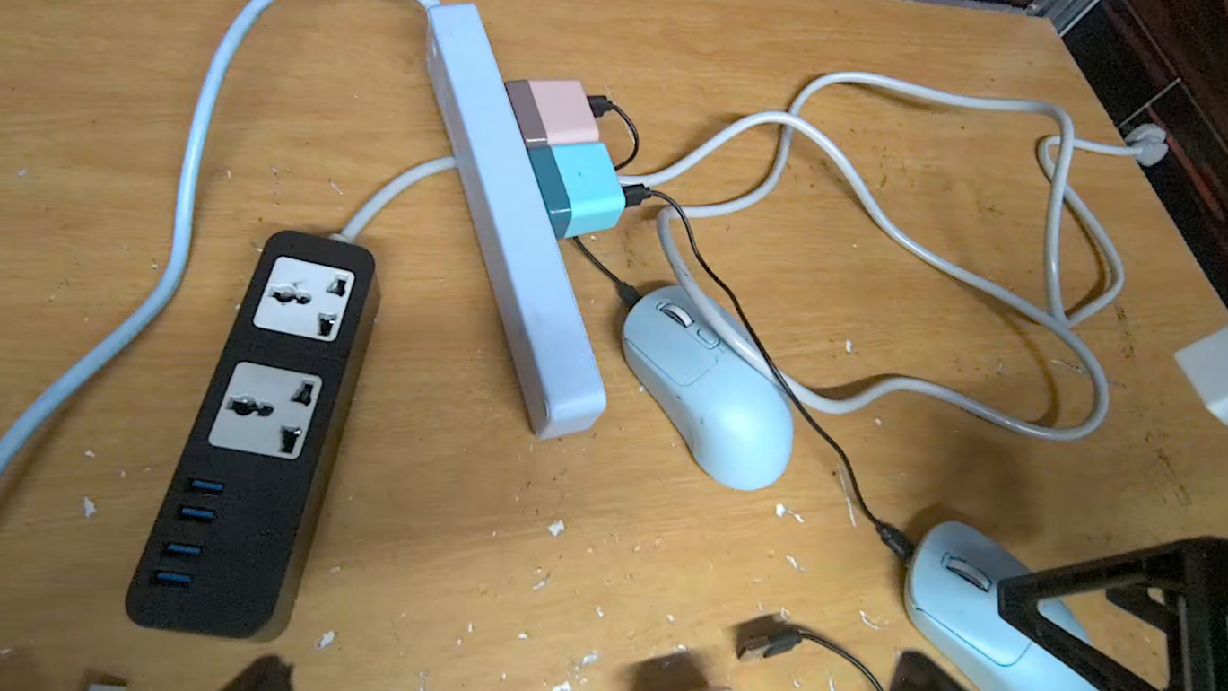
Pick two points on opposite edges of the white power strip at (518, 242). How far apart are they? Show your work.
Real span ≈ 22.0 cm
Opposite edges: (448, 6), (575, 432)
Apparent span = √((575 - 448)² + (432 - 6)²) = 445 px
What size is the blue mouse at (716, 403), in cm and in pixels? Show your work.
Real span ≈ 10.4 cm
Opposite edges: (628, 314), (783, 472)
Apparent span = √((783 - 628)² + (472 - 314)²) = 221 px
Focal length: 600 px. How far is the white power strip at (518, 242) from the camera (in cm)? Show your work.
Depth = focal length · real span / apparent span = 600 · 22.0 / 445 = 29.7 cm
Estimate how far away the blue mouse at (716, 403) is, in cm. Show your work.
Depth = focal length · real span / apparent span = 600 · 10.4 / 221 = 28.2 cm
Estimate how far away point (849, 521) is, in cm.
31.6
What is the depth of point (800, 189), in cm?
40.2
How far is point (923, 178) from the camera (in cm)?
43.6
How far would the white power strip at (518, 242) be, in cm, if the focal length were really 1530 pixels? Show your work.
Depth = focal length · real span / apparent span = 1530 · 22.0 / 445 = 75.6 cm
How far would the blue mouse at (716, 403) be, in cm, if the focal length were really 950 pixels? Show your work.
Depth = focal length · real span / apparent span = 950 · 10.4 / 221 = 44.7 cm
